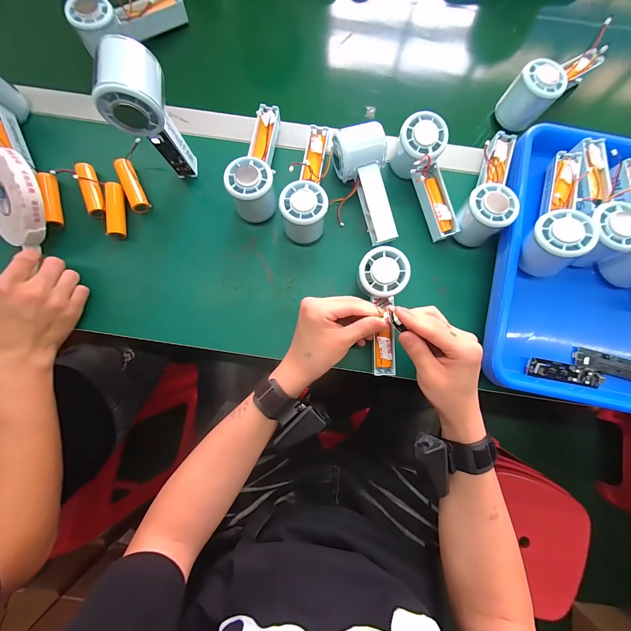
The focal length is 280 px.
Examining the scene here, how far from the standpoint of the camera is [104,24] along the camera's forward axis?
1.211ft

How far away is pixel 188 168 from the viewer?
37.5cm

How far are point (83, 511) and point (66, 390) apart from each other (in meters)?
0.339

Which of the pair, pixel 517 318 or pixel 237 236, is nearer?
pixel 237 236

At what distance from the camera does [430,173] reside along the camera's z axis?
0.361 metres

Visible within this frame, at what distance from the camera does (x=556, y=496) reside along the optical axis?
64.6 centimetres

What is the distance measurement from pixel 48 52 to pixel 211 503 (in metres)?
1.430

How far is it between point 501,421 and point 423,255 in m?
1.025

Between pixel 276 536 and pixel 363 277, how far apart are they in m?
0.326

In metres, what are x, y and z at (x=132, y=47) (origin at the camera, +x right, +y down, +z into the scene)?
(-0.172, -0.252, 0.261)

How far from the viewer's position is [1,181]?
32.5cm

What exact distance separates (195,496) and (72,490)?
310mm

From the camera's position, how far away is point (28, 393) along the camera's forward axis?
1.082 feet

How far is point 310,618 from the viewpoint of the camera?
29.0 cm

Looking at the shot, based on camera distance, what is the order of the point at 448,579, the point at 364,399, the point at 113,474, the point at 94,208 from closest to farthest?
the point at 448,579 → the point at 94,208 → the point at 113,474 → the point at 364,399

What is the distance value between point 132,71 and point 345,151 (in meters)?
0.224

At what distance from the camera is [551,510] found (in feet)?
2.094

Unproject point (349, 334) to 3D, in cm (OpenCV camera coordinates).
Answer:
(3.7, 2.1, 30.0)

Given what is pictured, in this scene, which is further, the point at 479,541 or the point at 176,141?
the point at 176,141

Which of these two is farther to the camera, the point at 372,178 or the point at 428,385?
the point at 372,178

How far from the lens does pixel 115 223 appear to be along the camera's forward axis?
36.8cm

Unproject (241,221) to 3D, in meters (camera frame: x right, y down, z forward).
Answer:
(-0.101, -0.129, 0.382)

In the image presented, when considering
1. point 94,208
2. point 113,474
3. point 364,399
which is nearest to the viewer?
point 94,208
